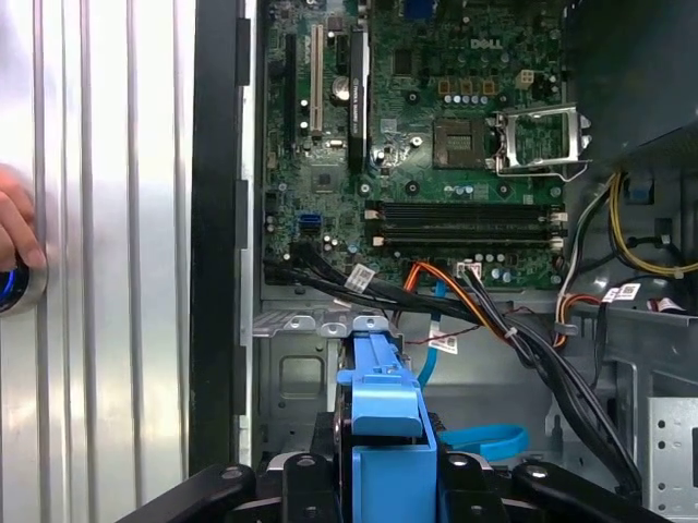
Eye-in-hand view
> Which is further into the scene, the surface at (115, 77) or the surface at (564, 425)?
The surface at (115, 77) is further away.
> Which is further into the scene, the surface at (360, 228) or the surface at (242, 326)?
The surface at (360, 228) is further away.
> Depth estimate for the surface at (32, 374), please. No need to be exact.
14 in from the camera.
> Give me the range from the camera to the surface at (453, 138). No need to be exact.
Around 14 in.
